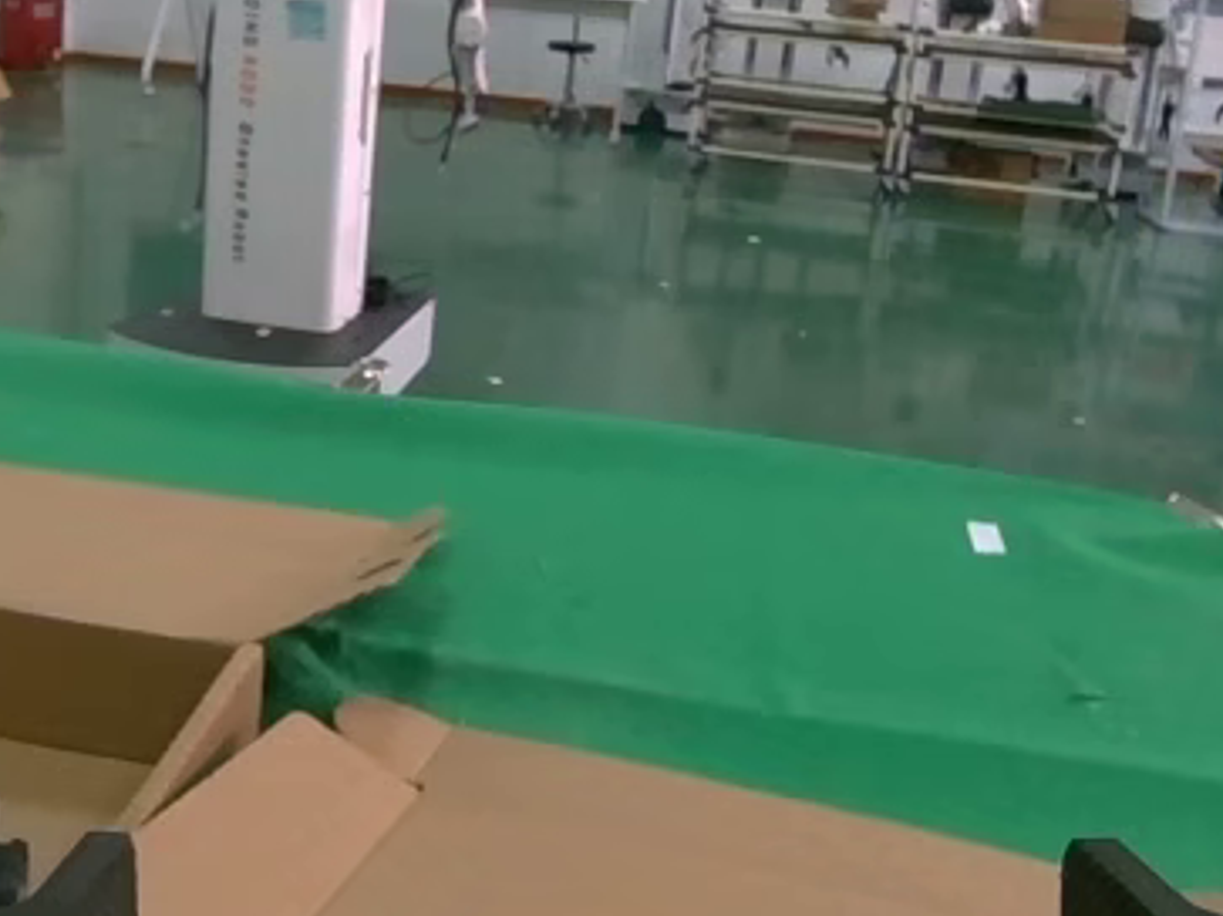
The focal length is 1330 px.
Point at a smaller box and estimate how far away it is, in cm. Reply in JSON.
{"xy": [1073, 18], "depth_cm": 581.0}
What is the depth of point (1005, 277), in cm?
469.4
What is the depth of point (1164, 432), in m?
3.32
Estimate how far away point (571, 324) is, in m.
3.81
